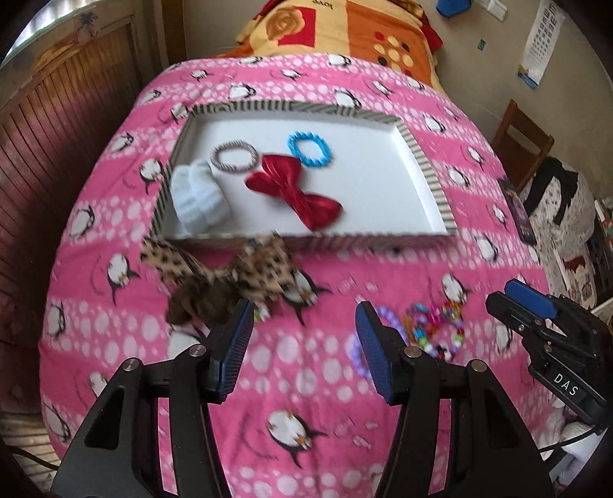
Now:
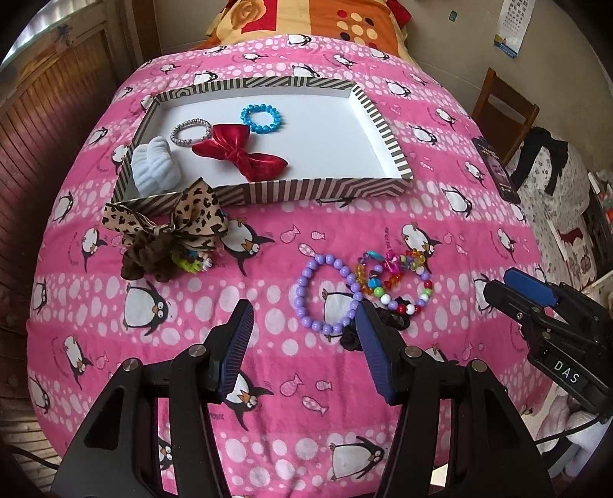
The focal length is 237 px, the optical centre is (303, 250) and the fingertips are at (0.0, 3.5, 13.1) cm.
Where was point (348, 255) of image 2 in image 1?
[398, 306]
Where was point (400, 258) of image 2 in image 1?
[442, 309]
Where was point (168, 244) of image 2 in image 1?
[228, 296]
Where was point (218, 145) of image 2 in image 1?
[271, 180]
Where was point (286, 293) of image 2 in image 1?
[343, 344]
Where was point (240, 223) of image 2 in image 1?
[298, 271]
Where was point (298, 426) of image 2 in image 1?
[347, 461]
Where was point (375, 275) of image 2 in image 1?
[421, 326]
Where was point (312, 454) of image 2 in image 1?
[356, 482]
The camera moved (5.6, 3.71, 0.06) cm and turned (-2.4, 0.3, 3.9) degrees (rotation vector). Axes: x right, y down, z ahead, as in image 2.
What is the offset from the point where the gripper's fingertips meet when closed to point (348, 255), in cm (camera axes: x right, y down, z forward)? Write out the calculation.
In image 1: (398, 306)
Lens distortion: too large to triangulate
Estimated depth ≈ 22.9 cm
Right of the camera ≈ 4.5 cm
Down from the camera ≈ 0.5 cm
From the fingertips = (right, down, depth) - fingertips = (4.5, 0.5, 22.9) - (0.0, 3.5, 13.1) = (4.5, -3.0, 9.8) cm
Between the fingers? no
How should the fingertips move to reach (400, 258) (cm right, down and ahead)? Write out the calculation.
In image 1: (442, 309)
Lens distortion: too large to triangulate
Estimated depth ≈ 22.1 cm
Right of the camera ≈ 9.7 cm
Down from the camera ≈ 0.7 cm
From the fingertips = (right, down, depth) - fingertips = (9.7, 0.7, 22.1) - (0.0, 3.5, 13.1) = (9.7, -2.8, 9.0) cm
Between the fingers? no
